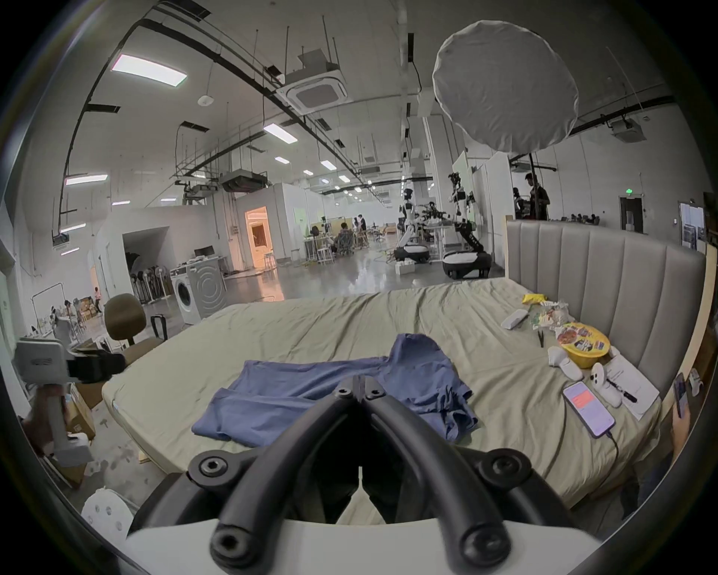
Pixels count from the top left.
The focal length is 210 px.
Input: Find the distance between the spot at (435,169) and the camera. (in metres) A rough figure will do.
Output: Looks like 5.29m.
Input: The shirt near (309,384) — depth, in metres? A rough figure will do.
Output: The shirt near (309,384) sits about 0.51m away.
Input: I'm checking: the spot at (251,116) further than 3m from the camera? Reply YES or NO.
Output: YES
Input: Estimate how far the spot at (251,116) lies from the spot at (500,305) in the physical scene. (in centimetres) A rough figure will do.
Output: That's roughly 760cm.
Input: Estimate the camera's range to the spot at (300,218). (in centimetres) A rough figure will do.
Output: Roughly 757cm.
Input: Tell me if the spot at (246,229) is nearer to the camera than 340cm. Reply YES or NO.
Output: NO
